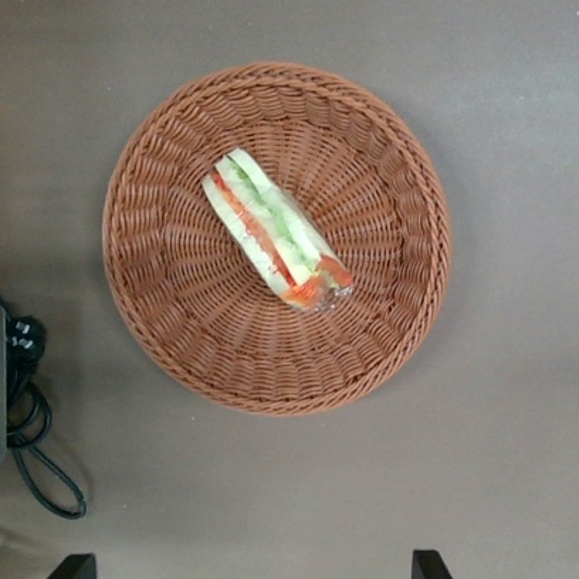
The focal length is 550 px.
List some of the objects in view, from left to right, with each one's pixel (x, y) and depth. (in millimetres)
- brown wicker basket: [179, 283], 516 mm
- wrapped sandwich: [277, 236], 408 mm

